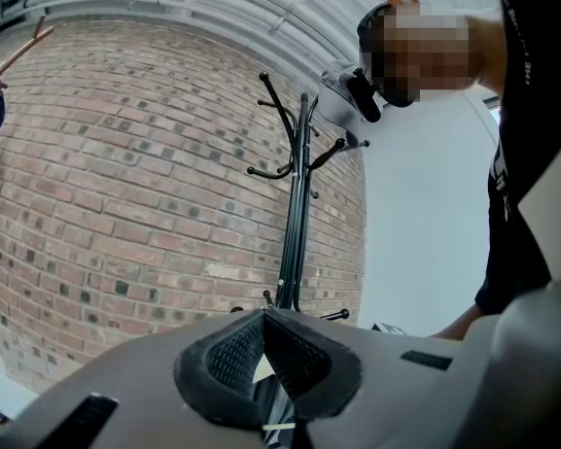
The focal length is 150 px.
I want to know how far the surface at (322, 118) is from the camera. The surface at (322, 118) sits about 1.046 m away.
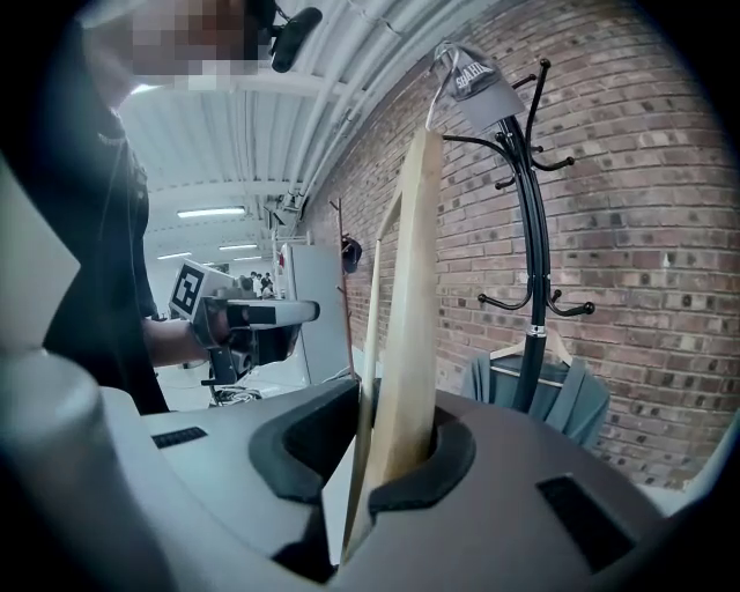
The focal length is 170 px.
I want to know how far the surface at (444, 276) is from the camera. The surface at (444, 276) sits about 0.846 m away.
